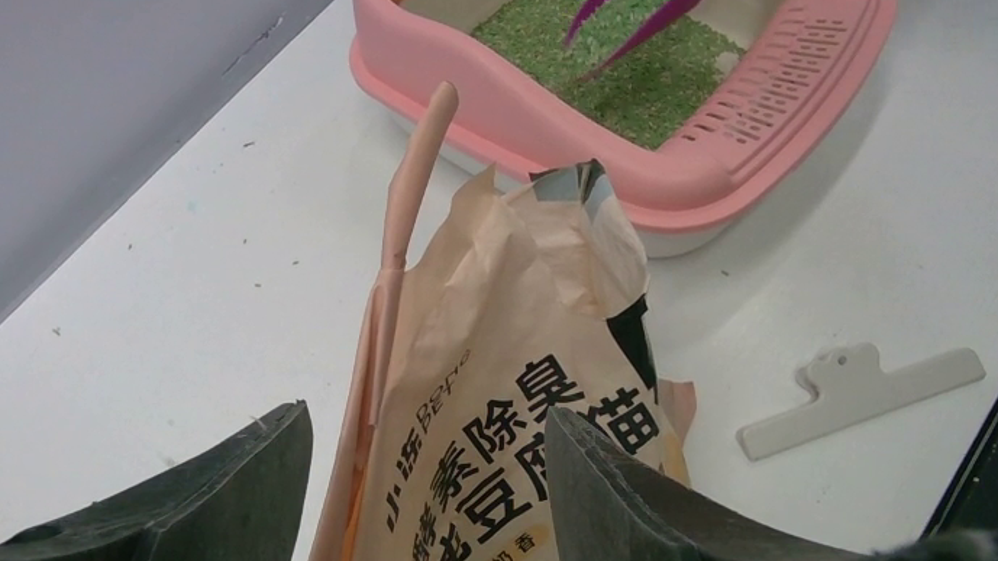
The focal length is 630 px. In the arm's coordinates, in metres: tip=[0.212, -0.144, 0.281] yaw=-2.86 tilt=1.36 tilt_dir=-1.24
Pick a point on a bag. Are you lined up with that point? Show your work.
Bag: at (501, 338)
Spot straight below the gripper: (506, 518)
Offset right in the image ≈ 0.009 m
Offset up in the image ≈ 0.055 m
Image right, in the arm's axes = (cos(yaw), sin(yaw)) = (cos(-2.86), sin(-2.86)) = (-0.961, -0.278)
Image up, in the arm's axes = (-sin(yaw), cos(yaw)) = (0.278, -0.961)
Move = offset right · image right + offset up · image up = 0.009 · (-0.961, -0.278) + 0.055 · (0.278, -0.961) = (0.007, -0.055) m
New position = tip + move = (0.212, -0.144) + (0.007, -0.055) = (0.219, -0.199) m
Length of the move = √(0.007² + (-0.055)²) = 0.055 m
Lined up (within 0.02 m)? 0.055 ≥ 0.02, so no
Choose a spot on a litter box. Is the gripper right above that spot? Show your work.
Litter box: at (808, 32)
Spot straight below the gripper: (506, 518)
Offset right in the image ≈ 0.204 m
Offset up in the image ≈ 0.326 m
Image right, in the arm's axes = (cos(yaw), sin(yaw)) = (cos(-2.86), sin(-2.86)) = (-0.961, -0.278)
Image up, in the arm's axes = (-sin(yaw), cos(yaw)) = (0.278, -0.961)
Move = offset right · image right + offset up · image up = 0.204 · (-0.961, -0.278) + 0.326 · (0.278, -0.961) = (-0.105, -0.370) m
New position = tip + move = (0.212, -0.144) + (-0.105, -0.370) = (0.107, -0.514) m
Length of the move = √((-0.105)² + (-0.370)²) = 0.385 m
Lined up (within 0.02 m)? 0.385 ≥ 0.02, so no
